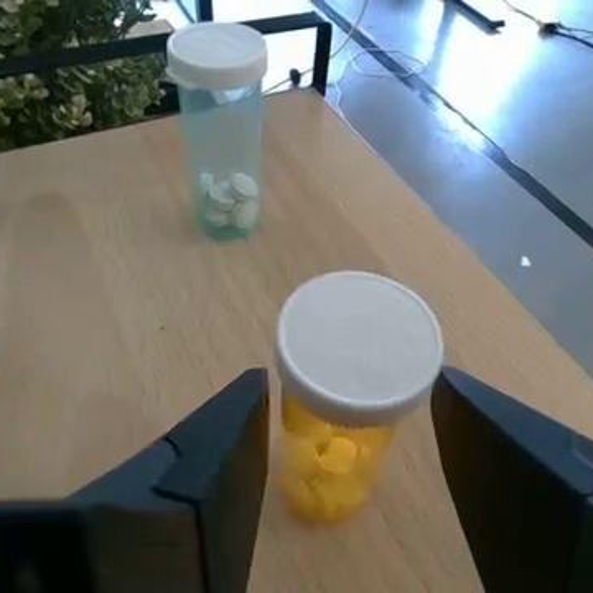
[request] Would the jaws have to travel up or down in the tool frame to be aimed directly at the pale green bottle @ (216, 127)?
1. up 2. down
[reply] 1.
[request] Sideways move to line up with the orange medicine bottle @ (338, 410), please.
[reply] left by 0.6 centimetres
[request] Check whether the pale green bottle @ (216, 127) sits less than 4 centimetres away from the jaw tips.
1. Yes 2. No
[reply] 2.
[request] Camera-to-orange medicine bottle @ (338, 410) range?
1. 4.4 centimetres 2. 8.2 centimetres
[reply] 2.
